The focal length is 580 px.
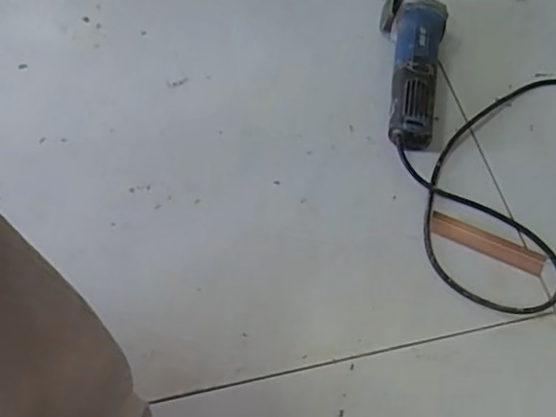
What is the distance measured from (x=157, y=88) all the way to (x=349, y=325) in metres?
0.40

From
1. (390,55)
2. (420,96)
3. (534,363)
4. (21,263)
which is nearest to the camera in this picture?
(21,263)

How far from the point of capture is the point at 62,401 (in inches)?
11.84

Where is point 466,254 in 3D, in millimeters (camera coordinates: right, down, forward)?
(207, 51, 613)

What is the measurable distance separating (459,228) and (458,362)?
15.2cm

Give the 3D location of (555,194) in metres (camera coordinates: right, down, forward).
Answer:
(0.315, -0.017, 0.625)

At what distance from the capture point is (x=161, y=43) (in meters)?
0.81

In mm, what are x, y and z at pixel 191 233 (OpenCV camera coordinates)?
(-95, 28, 657)

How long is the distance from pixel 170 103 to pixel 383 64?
28.2cm

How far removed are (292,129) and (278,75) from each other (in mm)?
99

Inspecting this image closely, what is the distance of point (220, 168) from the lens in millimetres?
698

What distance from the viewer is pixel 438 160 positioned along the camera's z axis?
0.68 m

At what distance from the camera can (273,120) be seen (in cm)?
74.1

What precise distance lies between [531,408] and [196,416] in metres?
0.31

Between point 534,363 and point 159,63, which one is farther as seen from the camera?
point 159,63

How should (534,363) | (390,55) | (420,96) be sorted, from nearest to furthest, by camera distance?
(534,363), (420,96), (390,55)

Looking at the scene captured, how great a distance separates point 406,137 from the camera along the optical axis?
2.202 ft

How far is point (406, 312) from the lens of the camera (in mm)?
587

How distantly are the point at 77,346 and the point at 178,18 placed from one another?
61.8 cm

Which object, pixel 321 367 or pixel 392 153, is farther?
pixel 392 153

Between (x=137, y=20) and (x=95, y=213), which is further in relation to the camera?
(x=137, y=20)

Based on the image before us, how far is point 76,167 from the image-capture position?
2.330 ft

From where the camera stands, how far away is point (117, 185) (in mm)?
693
